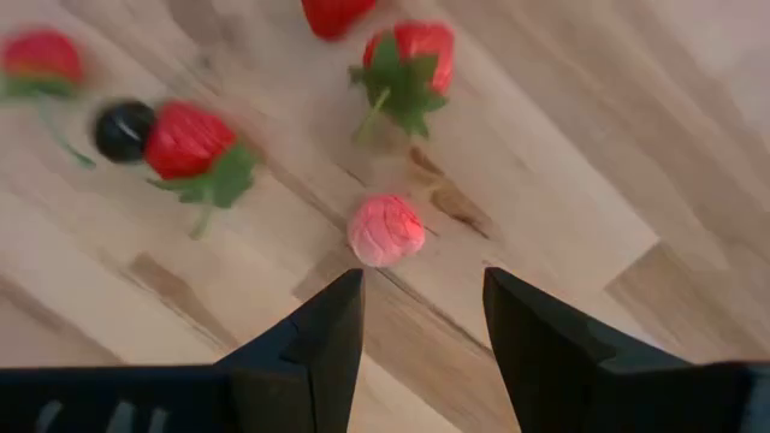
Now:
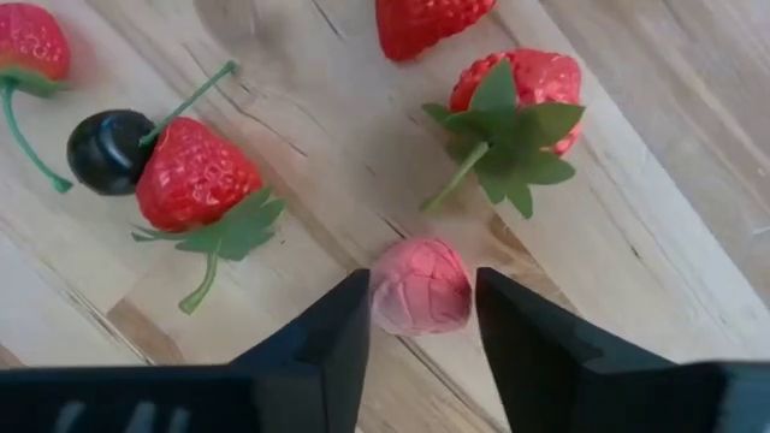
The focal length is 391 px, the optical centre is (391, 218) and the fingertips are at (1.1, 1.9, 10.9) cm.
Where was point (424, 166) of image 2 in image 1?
[357, 117]
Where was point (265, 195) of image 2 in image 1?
[241, 148]
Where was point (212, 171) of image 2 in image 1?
[201, 133]
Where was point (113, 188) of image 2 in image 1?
[128, 154]
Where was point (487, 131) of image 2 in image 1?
[388, 80]
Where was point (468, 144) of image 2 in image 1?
[381, 93]
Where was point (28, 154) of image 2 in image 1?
[59, 142]
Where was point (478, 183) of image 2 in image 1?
[397, 124]
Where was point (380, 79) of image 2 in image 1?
[315, 56]
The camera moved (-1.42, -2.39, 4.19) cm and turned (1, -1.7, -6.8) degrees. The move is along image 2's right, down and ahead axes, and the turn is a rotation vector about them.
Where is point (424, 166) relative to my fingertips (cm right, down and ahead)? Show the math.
In image 1: (357, 117)
Lens distortion: small
Without the rotation = (357, 117) rotated by (-1, 1.7, 6.8) degrees = (380, 122)
Shift in x = 380 − 424 = -44 px
Pixels from centre = 380 − 391 = -11 px
Depth = (focal length × move right − pixels from centre × move ahead) / shift = (391 × (-1.42) − (-11) × 4.19) / (-44) = (-555.22 − (-46.09)) / (-44) = -509.13 / (-44) = 11.6 cm
Right of the camera = (x − centre x) × depth / focal length = (424 − 391) × 11.6 / 391 = 1.0 cm
Down from the camera = (y − centre y) × depth / focal length = (166 − 218) × 11.6 / 391 = -1.5 cm
Offset = (right, down, depth) − fingertips = (1.0, -1.5, 11.6) − (1.1, 1.9, 10.9) = (-0.1, -3.4, 0.7) cm
Between the fingers? no
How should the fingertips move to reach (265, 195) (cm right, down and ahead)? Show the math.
In image 1: (241, 148)
Lens distortion: small
Without the rotation = (241, 148) rotated by (-1, 1.7, 6.8) degrees = (263, 139)
Shift in y = 139 − 195 = -56 px
Pixels from centre = 139 − 218 = -79 px
Depth = (focal length × move down − pixels from centre × move ahead) / shift = (391 × (-2.39) − (-79) × 4.19) / (-56) = (-934.49 − (-331.01)) / (-56) = -603.48 / (-56) = 10.8 cm
Right of the camera = (x − centre x) × depth / focal length = (265 − 391) × 10.8 / 391 = -3.5 cm
Down from the camera = (y − centre y) × depth / focal length = (195 − 218) × 10.8 / 391 = -0.6 cm
Offset = (right, down, depth) − fingertips = (-3.5, -0.6, 10.8) − (1.1, 1.9, 10.9) = (-4.6, -2.5, -0.1) cm
Between the fingers? no
